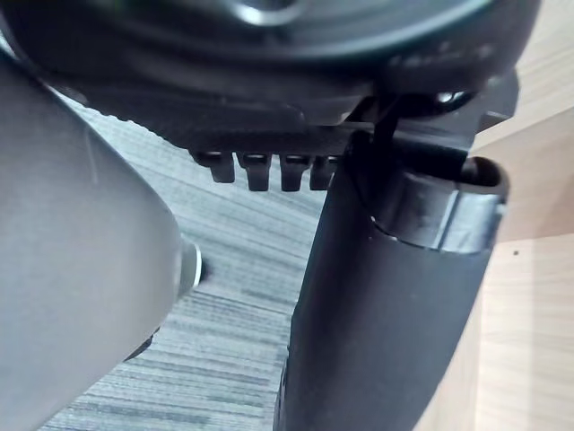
Point x=19, y=162 lies at roughly 6.2 centimetres from the camera.
Along the camera's viewing axis, point x=291, y=344 is 6.7 centimetres out.
Along the camera's viewing axis, point x=193, y=337 is 46.7 centimetres out.
Relative to the camera, point x=102, y=242 sits at a depth of 9.0 centimetres.
In the real scene, point x=193, y=337 and point x=513, y=140 are separated by 57.7 centimetres, point to point.
Taking depth into account, point x=45, y=307 and point x=19, y=162 are 3.9 centimetres apart.
The distance from the camera to point x=513, y=140 comes out to 36.7 centimetres.
Point x=45, y=307 sits 7.3 centimetres from the camera.
